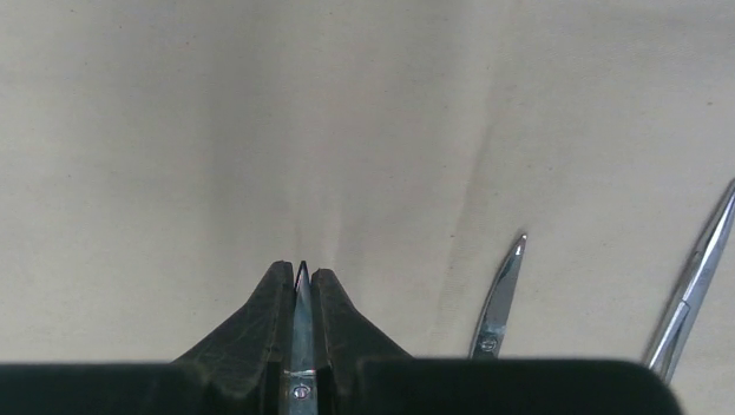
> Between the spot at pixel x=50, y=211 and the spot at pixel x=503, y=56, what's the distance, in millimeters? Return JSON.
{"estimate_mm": 158}
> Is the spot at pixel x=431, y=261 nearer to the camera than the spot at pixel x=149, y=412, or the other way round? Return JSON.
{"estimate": "spot at pixel x=149, y=412"}
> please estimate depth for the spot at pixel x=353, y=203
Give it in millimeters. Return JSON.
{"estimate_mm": 171}
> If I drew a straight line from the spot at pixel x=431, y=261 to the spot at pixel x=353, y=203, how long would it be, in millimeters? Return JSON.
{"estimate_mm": 35}
